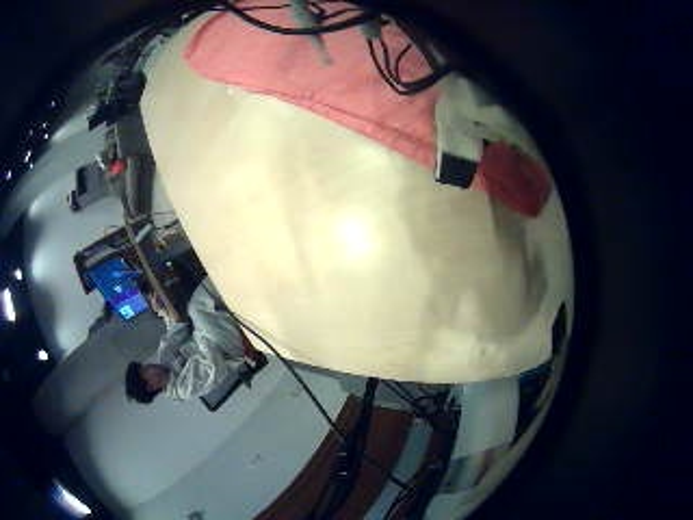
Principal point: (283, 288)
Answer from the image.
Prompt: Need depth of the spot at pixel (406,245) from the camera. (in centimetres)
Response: 8.8 cm

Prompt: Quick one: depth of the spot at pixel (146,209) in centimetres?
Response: 261.9 cm

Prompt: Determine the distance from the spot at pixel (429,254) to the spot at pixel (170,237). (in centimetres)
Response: 293.7 cm

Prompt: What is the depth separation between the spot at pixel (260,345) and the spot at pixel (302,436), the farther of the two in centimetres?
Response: 73.3 cm

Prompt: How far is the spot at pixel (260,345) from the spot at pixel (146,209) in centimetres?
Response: 416.0 cm

